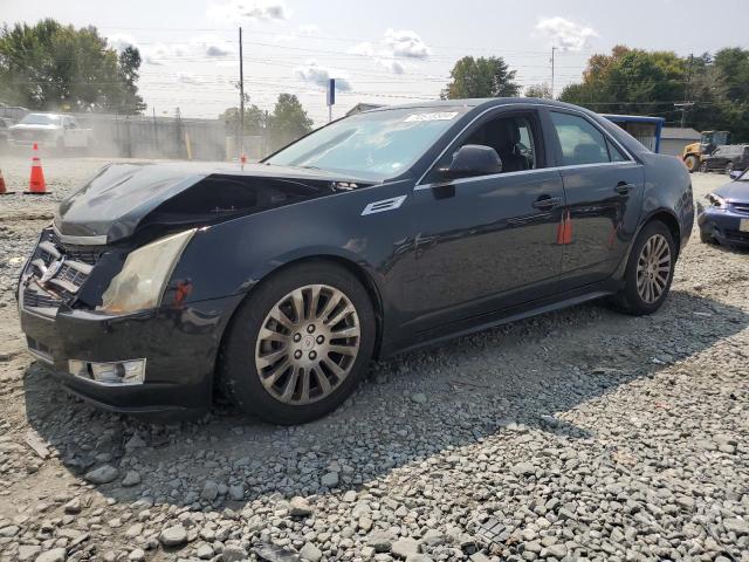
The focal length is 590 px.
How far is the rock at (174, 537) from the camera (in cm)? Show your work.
Edge pixels: (158, 536), (187, 536)
True size ≈ 10.1 cm
Apparent size = 187 - 158 = 29 px
Depth = focal length × true size / apparent size = 590 × 10.1 / 29 = 205.5 cm
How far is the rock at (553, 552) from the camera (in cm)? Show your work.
Edge pixels: (540, 554), (567, 553)
True size ≈ 9.4 cm
Apparent size = √((567 - 540)² + (554 - 553)²) = 27 px
Depth = focal length × true size / apparent size = 590 × 9.4 / 27 = 205.4 cm
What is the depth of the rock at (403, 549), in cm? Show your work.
Edge pixels: (391, 548), (420, 548)
True size ≈ 10.2 cm
Apparent size = 420 - 391 = 29 px
Depth = focal length × true size / apparent size = 590 × 10.2 / 29 = 207.5 cm
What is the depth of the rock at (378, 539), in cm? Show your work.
Edge pixels: (366, 541), (392, 541)
True size ≈ 9.4 cm
Apparent size = 392 - 366 = 26 px
Depth = focal length × true size / apparent size = 590 × 9.4 / 26 = 213.3 cm
